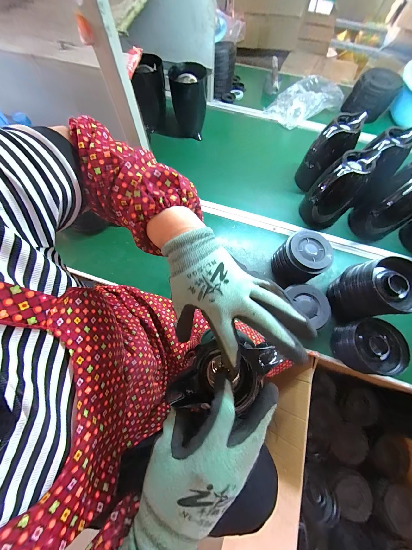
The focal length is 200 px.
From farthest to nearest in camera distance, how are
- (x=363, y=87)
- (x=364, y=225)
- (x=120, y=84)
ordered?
(x=363, y=87) > (x=364, y=225) > (x=120, y=84)

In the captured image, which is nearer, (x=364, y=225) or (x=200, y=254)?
(x=200, y=254)

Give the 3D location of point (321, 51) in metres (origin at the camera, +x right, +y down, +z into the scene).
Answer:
(0.750, -1.459, 1.302)

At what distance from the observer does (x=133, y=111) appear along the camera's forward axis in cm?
49.7

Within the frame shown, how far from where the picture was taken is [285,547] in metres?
0.418

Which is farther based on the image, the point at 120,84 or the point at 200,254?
the point at 120,84

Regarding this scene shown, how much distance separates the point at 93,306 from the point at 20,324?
8.2 cm

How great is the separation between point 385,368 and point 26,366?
0.633 m

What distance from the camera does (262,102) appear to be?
0.943m

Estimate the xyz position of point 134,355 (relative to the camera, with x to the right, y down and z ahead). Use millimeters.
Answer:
(-121, 137, 341)

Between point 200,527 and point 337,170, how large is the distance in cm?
66.6

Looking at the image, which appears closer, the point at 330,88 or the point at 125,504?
the point at 125,504

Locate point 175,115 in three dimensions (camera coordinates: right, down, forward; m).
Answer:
(-0.133, -0.694, 0.870)

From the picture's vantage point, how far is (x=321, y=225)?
2.173 ft

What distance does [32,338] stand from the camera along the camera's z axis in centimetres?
19.4

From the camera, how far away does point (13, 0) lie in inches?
19.01

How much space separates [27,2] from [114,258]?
625mm

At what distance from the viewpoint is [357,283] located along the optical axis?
1.594 ft

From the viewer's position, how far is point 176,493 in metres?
0.168

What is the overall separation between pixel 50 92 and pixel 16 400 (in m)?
0.689

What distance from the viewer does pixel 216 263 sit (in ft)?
0.722

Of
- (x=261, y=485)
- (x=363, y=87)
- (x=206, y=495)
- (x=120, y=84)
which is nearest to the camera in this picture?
(x=206, y=495)

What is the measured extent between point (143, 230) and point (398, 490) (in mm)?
1097
